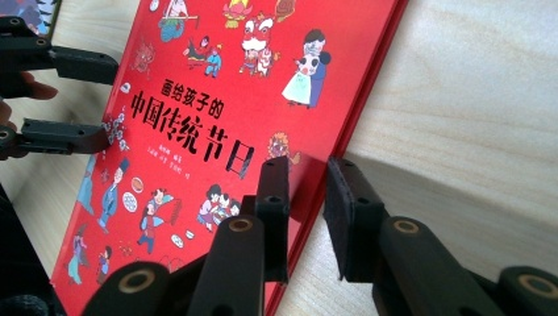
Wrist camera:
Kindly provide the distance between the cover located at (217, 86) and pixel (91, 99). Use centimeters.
16.1 cm
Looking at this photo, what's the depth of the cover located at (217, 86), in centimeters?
14.3 cm
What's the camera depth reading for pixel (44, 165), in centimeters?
28.0 cm
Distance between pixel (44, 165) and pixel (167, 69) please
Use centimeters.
21.0 cm
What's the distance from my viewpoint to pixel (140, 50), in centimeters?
18.8 cm
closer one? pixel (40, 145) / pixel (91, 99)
Pixel (40, 145)
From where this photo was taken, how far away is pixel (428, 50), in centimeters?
10.2 cm
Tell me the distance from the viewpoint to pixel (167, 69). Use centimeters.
16.8 cm
